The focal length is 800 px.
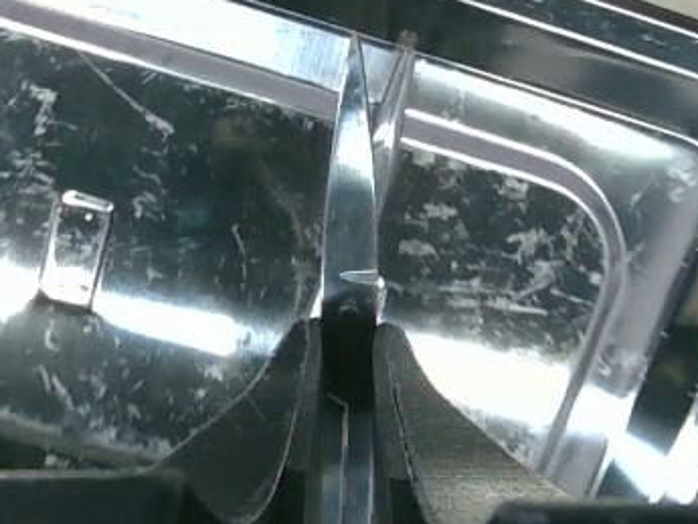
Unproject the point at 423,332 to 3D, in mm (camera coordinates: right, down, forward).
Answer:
(16, 15, 175)

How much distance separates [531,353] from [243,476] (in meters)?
0.11

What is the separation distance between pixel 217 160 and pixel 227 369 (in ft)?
0.15

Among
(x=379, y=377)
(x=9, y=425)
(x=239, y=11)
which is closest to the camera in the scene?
(x=379, y=377)

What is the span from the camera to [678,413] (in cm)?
18.2

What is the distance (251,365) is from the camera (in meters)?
0.18

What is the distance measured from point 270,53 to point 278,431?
0.293ft

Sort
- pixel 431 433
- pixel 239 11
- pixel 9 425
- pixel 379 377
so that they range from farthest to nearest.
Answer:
1. pixel 9 425
2. pixel 239 11
3. pixel 379 377
4. pixel 431 433

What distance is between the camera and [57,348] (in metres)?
0.17

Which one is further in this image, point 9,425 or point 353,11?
point 9,425

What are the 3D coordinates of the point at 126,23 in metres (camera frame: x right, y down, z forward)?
(-0.044, -0.047, 0.155)

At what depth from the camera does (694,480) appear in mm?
186

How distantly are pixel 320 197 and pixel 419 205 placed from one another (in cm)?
2.1

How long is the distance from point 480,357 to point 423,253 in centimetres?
2.7

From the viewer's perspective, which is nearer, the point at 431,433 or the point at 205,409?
the point at 431,433

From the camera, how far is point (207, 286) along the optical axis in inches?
6.72

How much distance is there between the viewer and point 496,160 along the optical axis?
0.17 meters

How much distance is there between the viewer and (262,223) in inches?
6.59

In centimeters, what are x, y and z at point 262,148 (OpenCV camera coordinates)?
(-1.8, -2.3, 16.3)

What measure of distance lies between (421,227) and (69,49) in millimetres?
79

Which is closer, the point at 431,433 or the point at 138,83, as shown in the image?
the point at 431,433

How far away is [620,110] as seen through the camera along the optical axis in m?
0.16

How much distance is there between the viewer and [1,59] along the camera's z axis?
0.16 m
